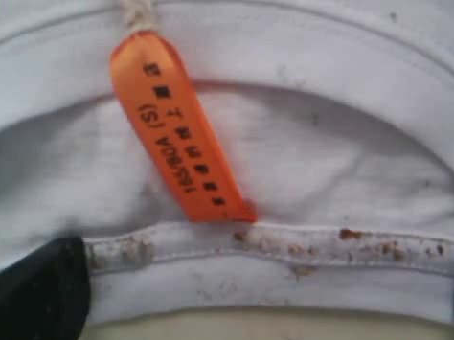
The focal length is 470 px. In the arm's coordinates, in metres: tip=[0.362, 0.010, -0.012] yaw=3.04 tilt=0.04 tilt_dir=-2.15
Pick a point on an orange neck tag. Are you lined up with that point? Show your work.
Orange neck tag: at (176, 131)
Going straight down, the gripper lands at: (277, 272)
Error right in the picture ~ -0.020 m
Error up in the picture ~ 0.041 m
Picture right, in the arm's axes = (cos(yaw), sin(yaw)) = (cos(3.04), sin(3.04)) = (-0.995, 0.101)
Picture up, in the arm's axes = (-sin(yaw), cos(yaw)) = (-0.101, -0.995)
Move = error right * picture right + error up * picture up = -0.020 * (-0.995, 0.101) + 0.041 * (-0.101, -0.995) = (0.016, -0.043) m
Goal = tip + move = (0.362, 0.010) + (0.016, -0.043) = (0.378, -0.033) m
Length of the move = sqrt(0.016**2 + (-0.043)**2) = 0.046 m
Lined up (within 0.02 m)? 0.046 >= 0.02, so no
